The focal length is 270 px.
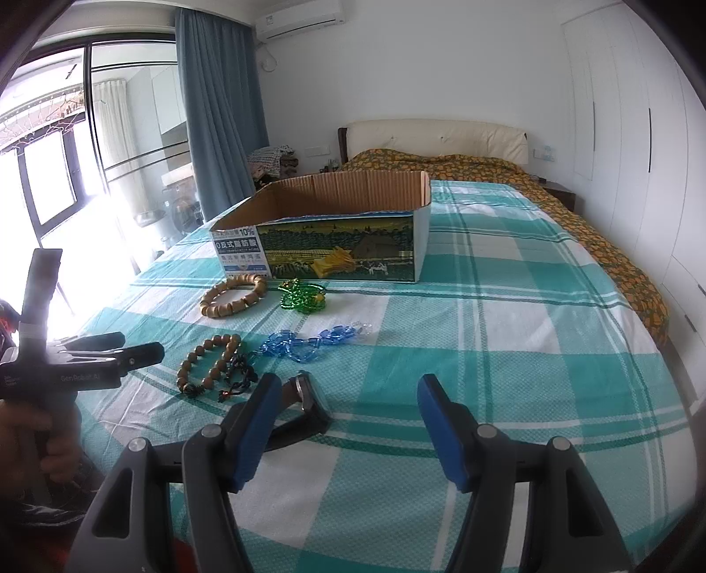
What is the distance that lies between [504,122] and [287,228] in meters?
2.631

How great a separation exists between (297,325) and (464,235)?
11.55 inches

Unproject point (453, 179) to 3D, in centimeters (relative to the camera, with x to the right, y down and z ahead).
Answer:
(79.4, -94.6, 177.6)

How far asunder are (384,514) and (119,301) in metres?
0.552

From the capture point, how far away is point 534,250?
33.2 centimetres

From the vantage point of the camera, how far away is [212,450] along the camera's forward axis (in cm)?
6.3

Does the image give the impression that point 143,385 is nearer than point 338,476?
No

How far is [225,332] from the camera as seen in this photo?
27.7cm

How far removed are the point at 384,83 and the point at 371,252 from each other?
250.4cm

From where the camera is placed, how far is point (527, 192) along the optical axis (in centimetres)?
149.4

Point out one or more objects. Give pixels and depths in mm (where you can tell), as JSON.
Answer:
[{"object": "blue crystals", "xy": [308, 344], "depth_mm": 246}, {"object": "watch", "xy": [300, 412]}, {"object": "cardboard box", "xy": [335, 229], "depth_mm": 283}, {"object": "bed", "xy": [529, 334], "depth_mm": 212}]

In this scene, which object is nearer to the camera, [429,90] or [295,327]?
[295,327]

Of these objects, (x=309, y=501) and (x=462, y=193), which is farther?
(x=462, y=193)

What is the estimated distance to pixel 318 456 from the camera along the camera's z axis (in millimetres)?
158

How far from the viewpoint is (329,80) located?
6.233 ft

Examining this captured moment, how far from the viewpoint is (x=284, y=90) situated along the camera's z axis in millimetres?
2024

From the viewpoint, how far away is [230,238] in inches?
12.81

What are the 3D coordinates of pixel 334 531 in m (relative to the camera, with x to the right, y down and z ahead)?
(-0.008, 0.130, 0.115)
